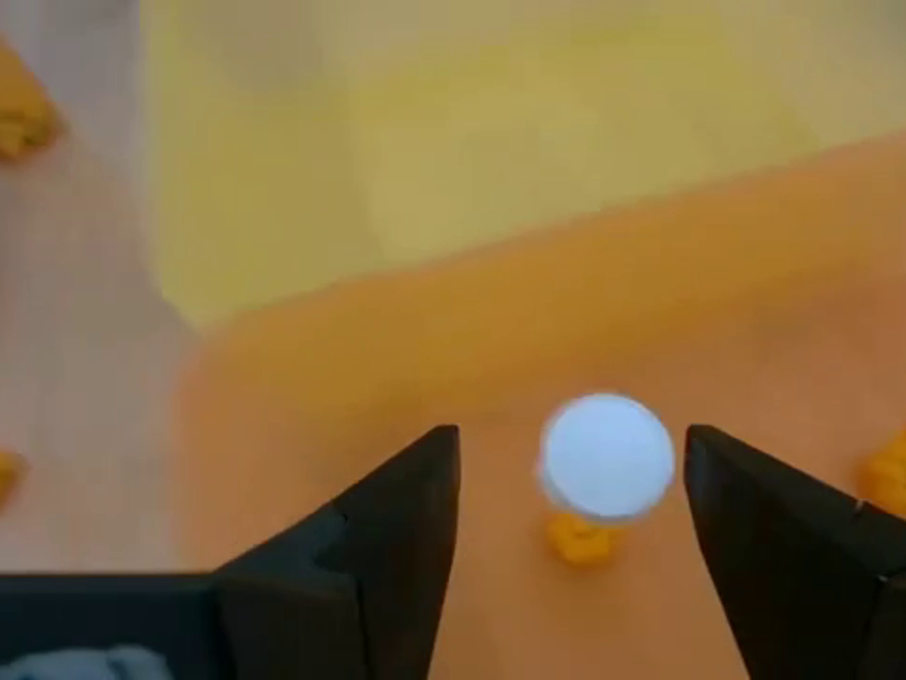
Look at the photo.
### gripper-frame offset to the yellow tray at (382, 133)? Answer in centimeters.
Go 6.8 cm left, 4.8 cm up and 18.6 cm forward.

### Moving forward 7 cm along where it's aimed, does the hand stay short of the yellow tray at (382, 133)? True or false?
True

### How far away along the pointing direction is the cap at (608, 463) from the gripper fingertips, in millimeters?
About 12 mm.

